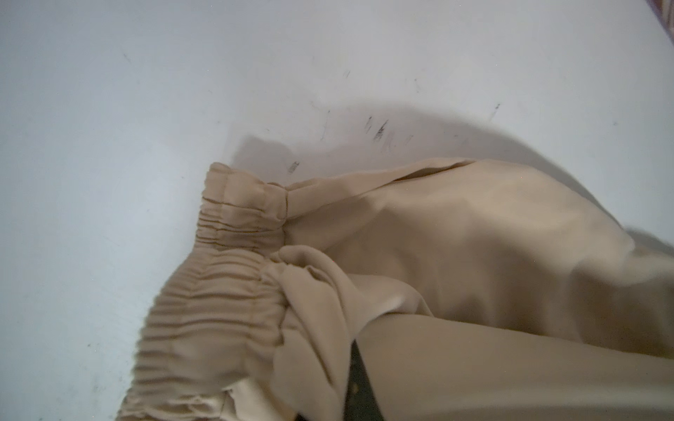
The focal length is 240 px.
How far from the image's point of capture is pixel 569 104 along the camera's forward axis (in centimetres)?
18.1

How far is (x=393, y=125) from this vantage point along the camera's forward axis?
0.513 ft

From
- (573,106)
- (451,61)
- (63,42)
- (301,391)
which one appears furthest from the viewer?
(573,106)

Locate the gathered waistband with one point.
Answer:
(218, 291)

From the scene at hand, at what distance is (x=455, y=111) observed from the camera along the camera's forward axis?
16.4 centimetres

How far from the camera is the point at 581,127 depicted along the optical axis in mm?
185

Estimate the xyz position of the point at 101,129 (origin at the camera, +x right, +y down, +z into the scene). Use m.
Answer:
(-0.125, -0.038, 0.126)

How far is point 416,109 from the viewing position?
0.519 ft

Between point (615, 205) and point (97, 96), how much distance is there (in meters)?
0.37

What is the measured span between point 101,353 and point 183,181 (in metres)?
0.10

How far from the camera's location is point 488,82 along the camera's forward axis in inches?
6.54

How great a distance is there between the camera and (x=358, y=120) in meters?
0.15

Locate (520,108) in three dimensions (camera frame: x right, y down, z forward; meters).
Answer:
(0.135, -0.067, 0.173)

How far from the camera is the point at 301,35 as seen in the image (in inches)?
5.54

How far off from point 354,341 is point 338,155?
10.1 cm

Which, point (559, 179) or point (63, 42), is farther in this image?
point (559, 179)

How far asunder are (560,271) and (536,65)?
0.466 feet

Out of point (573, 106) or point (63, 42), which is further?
point (573, 106)
